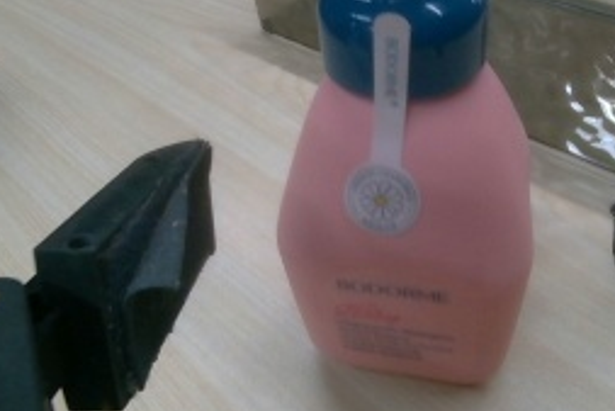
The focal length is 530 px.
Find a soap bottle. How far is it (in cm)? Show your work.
Pixel: (404, 222)
Opposite edges: (317, 91), (521, 125)
Size in pixels = √((521 - 317)² + (125 - 91)²) = 207 px
Physical size ≈ 5.2 cm
Distance from the camera = focal length · physical size / size in pixels = 530 · 5.2 / 207 = 13.3 cm
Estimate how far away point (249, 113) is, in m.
0.29
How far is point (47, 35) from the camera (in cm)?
38.2
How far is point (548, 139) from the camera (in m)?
0.25
